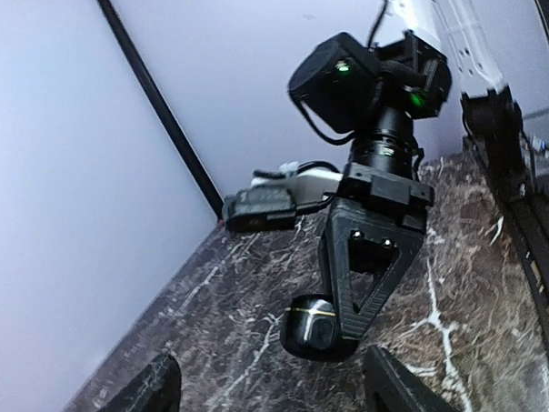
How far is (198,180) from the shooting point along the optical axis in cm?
93.6

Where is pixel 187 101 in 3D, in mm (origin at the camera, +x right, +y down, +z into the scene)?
(-249, -301, 840)

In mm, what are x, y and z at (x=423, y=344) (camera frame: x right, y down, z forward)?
(153, 141, 274)

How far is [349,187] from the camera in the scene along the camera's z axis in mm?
196

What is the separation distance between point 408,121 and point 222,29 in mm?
626

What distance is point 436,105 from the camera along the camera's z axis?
246 millimetres

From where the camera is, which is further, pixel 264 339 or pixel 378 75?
pixel 264 339

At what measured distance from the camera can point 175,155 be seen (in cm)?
89.1

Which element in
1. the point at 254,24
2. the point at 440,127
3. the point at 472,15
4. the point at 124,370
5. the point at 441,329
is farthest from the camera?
the point at 254,24

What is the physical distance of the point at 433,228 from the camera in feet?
1.388

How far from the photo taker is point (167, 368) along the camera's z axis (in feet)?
0.277

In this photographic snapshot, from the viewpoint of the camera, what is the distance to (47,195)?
53.8 centimetres

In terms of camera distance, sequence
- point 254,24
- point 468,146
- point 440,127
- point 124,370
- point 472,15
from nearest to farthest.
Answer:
point 472,15, point 124,370, point 468,146, point 440,127, point 254,24

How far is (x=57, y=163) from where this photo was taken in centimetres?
57.0

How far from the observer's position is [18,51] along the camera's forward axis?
500mm

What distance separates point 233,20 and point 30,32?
53.0cm

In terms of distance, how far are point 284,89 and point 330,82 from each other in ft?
1.782

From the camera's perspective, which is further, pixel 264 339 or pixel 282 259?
pixel 282 259

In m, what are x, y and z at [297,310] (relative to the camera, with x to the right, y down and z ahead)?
(0.015, 0.067, 0.192)

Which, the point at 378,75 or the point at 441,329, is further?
the point at 441,329

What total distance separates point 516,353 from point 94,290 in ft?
2.346

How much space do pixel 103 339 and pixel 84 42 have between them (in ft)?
2.523
